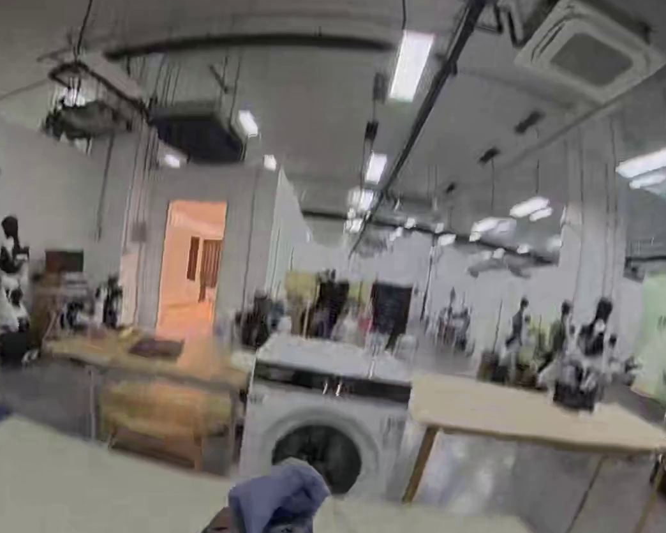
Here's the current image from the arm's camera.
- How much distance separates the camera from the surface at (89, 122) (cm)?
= 459.2
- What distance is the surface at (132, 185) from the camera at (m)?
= 5.498
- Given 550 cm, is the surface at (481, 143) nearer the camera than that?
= Nope.
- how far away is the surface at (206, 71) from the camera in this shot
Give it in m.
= 6.343
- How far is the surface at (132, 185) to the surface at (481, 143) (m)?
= 7.629
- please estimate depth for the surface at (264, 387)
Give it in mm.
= 1204
